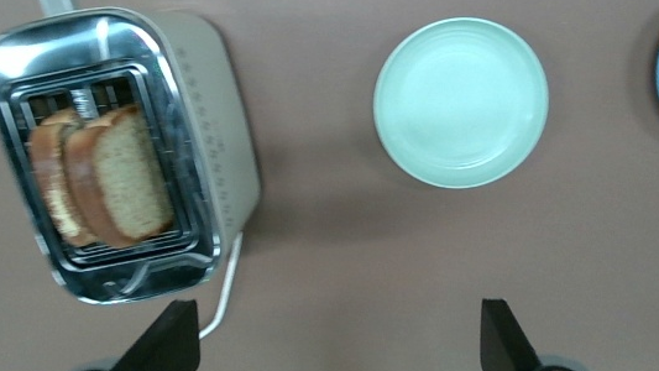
The slice is the destination. Which way should the pale green plate at 460,94 be pushed: left or right?
A) left B) right
=> A) left
is the robot's hand on the left or right of the toaster in this shot?
A) left B) right
=> B) right
In terms of distance from the camera, is the toaster closer or farther than the pale green plate at 460,94?
A) closer B) farther
=> A) closer
Image-space vertical direction of the toaster relative to the slice: up or down?
A) up B) down
=> A) up
If the slice stays put, does the pale green plate at 460,94 need a nudge closer to the camera or farther from the camera to meet it?
A) closer B) farther
=> A) closer
in the photo, does the pale green plate at 460,94 have to go down or up to get to the slice?
A) up B) down
=> B) down
